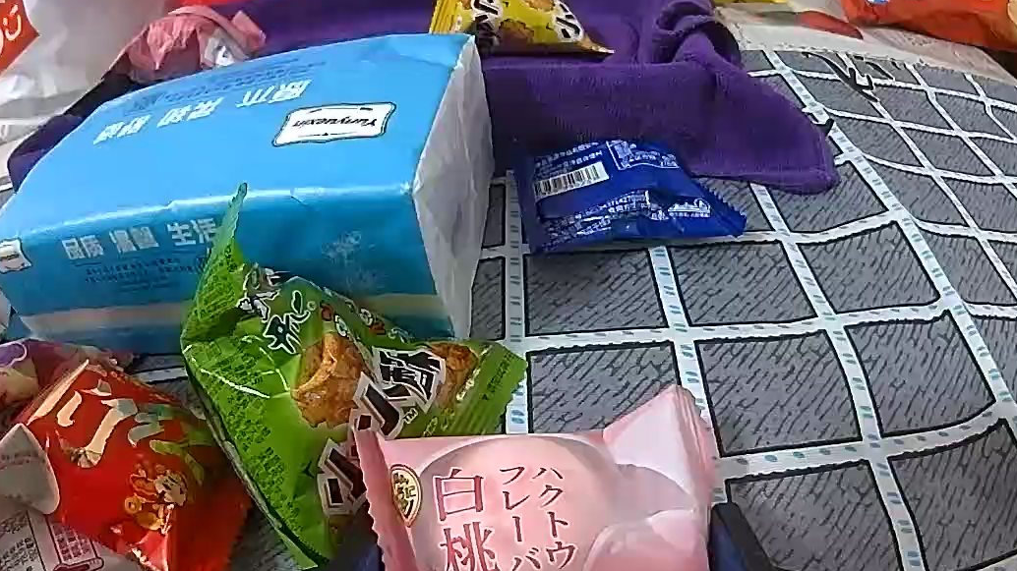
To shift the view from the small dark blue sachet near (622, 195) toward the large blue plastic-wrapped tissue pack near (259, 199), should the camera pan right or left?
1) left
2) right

1) left

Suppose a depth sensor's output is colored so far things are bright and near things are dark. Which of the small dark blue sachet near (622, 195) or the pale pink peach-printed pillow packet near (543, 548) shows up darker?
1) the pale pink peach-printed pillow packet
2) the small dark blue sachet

1) the pale pink peach-printed pillow packet

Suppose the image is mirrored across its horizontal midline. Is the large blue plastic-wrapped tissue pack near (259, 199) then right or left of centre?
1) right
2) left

2) left

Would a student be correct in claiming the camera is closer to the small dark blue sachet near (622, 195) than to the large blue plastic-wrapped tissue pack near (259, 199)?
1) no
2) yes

1) no

